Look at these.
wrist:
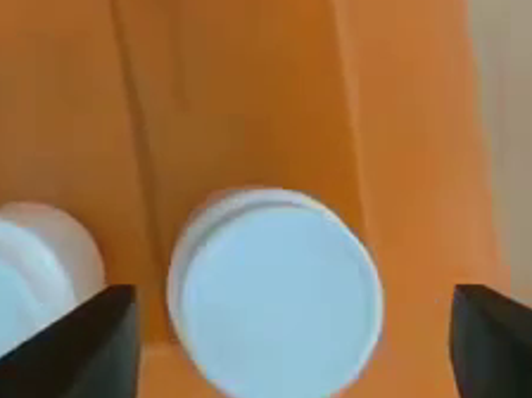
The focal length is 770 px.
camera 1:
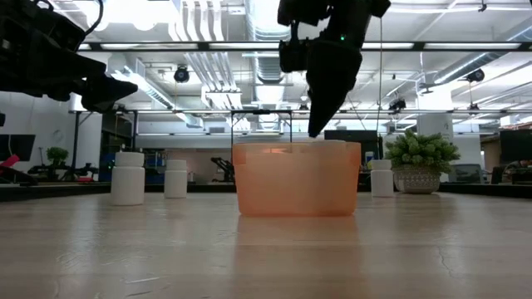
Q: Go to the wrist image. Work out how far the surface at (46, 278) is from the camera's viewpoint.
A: 139 mm, roughly.
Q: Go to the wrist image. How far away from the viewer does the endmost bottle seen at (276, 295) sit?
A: Maybe 130 mm.
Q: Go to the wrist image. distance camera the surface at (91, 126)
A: 201 mm from the camera.
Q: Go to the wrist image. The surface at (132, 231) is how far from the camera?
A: 203 mm or so.
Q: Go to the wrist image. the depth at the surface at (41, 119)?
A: Its depth is about 200 mm.
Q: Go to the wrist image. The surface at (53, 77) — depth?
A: 200 mm or so.
